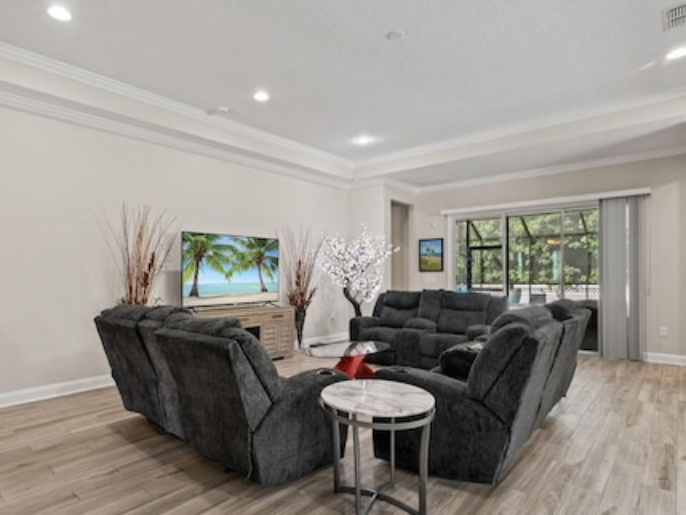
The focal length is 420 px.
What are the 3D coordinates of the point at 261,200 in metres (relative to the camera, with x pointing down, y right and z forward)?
(-0.85, -1.26, 6.29)

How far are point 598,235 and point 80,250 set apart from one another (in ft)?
22.9

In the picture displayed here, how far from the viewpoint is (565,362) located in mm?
3527

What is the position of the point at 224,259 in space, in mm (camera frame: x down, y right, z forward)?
(35, -1596, 5461)

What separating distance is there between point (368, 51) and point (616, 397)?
4.09 meters

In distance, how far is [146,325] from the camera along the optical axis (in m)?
2.74

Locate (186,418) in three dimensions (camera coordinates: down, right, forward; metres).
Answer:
(1.07, -1.05, 2.67)

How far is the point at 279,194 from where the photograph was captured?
659 cm

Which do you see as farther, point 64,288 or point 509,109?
point 509,109

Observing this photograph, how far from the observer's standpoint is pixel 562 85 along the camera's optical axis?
4.74 m

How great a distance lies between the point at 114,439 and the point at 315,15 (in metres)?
3.53

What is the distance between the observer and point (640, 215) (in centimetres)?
644

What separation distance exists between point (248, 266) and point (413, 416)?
4.16 metres

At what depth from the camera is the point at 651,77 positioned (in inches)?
183

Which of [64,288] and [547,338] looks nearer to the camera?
[547,338]

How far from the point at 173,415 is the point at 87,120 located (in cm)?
327

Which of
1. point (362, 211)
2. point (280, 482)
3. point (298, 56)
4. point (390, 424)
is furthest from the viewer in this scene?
point (362, 211)

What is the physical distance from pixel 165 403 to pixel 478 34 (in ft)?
12.4

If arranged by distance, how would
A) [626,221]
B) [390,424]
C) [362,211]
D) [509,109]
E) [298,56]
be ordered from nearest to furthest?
[390,424], [298,56], [509,109], [626,221], [362,211]

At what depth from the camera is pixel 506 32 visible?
365cm

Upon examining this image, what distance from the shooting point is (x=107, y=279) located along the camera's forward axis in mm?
4398

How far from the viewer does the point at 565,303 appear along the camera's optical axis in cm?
393

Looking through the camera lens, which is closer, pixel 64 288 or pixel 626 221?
pixel 64 288
